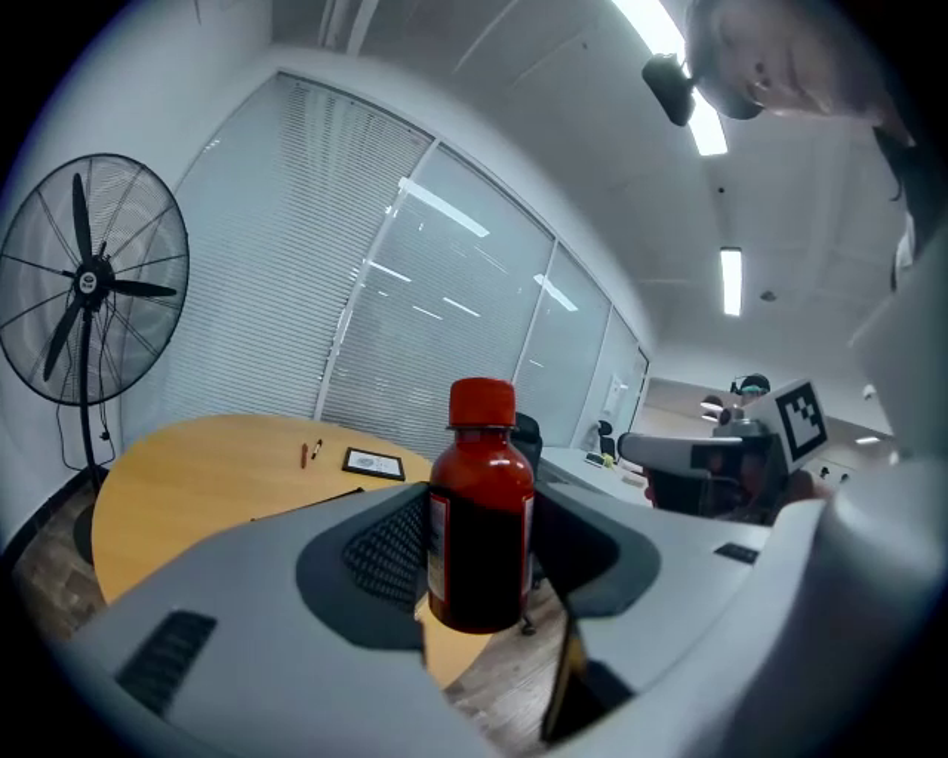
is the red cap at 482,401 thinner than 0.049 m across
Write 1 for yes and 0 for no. 1
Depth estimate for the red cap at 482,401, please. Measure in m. 0.082 m
